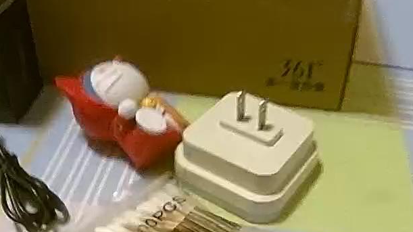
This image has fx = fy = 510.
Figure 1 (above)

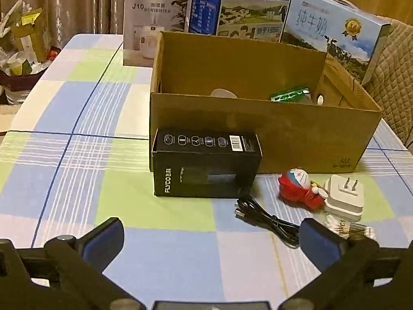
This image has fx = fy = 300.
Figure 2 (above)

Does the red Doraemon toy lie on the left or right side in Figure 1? left
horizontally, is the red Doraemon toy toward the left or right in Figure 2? right
